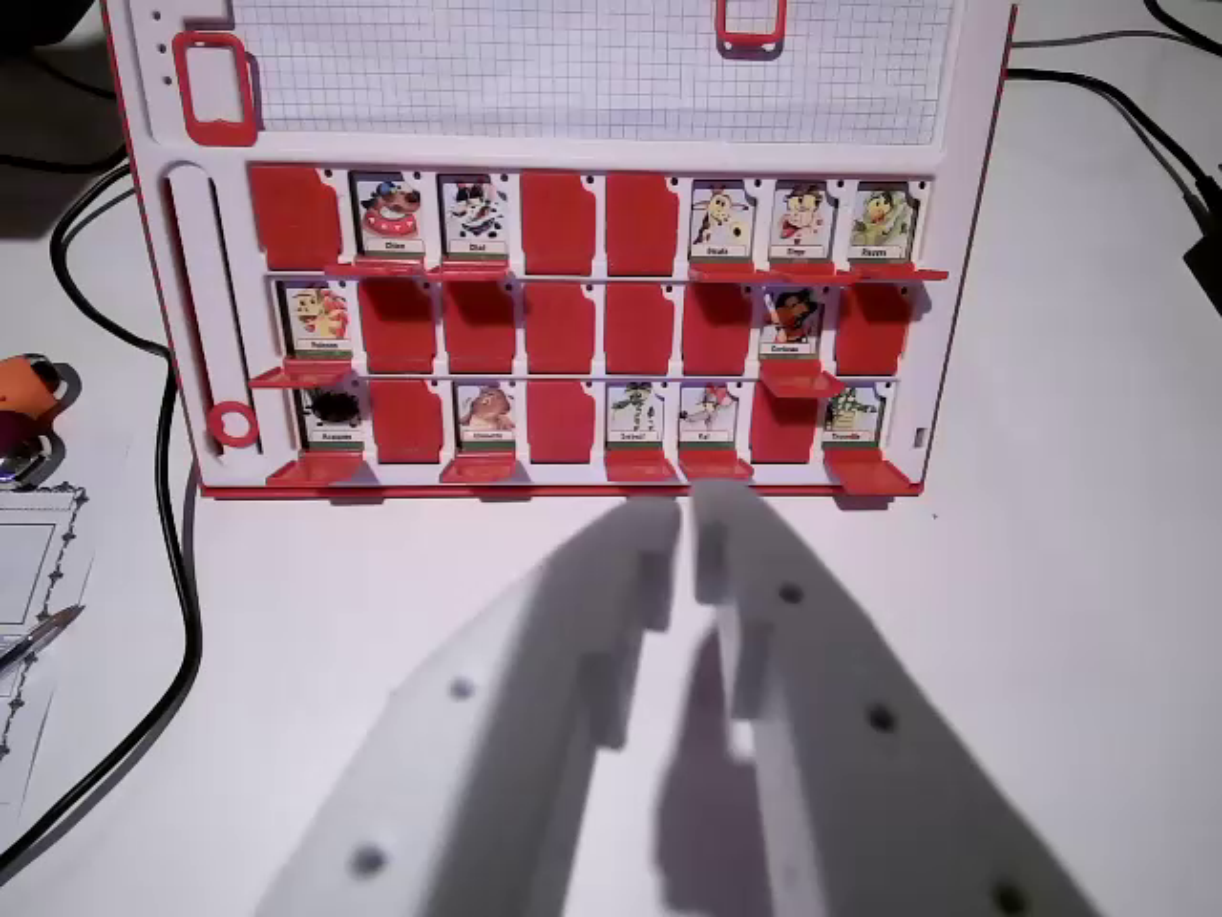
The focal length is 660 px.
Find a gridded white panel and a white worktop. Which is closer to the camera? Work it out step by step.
Gridded white panel: at (592, 67), depth ≈ 23.3 cm
White worktop: at (1070, 575), depth ≈ 28.3 cm
Compare the depths: 23.3 < 28.3
Closer to the camera: gridded white panel
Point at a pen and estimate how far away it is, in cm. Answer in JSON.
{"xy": [39, 637], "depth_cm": 25.2}
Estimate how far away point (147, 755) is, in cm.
23.6
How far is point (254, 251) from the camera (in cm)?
24.9
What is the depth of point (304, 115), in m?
0.234
